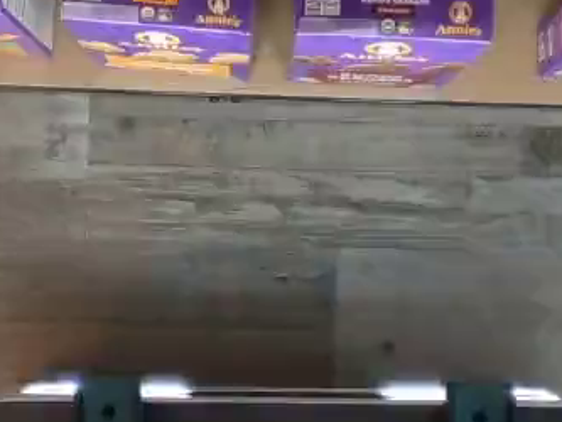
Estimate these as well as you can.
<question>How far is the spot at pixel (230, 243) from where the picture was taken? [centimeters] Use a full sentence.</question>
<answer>The distance from the camera to the spot at pixel (230, 243) is 100.7 centimeters.</answer>
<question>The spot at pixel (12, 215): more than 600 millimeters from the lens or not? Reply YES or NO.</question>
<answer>YES</answer>
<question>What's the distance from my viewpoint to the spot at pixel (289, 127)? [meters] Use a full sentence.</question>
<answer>Along the camera's viewing axis, the spot at pixel (289, 127) is 1.012 meters out.</answer>
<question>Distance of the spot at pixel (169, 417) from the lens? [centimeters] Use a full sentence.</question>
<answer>The camera sees the spot at pixel (169, 417) at a depth of 66.7 centimeters.</answer>
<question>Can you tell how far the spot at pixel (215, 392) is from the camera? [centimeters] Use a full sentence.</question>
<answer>The spot at pixel (215, 392) is at a depth of 70.8 centimeters.</answer>
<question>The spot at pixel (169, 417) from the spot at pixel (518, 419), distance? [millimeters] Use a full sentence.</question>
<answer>Measured point to point, the spot at pixel (169, 417) and the spot at pixel (518, 419) are 227 millimeters apart.</answer>
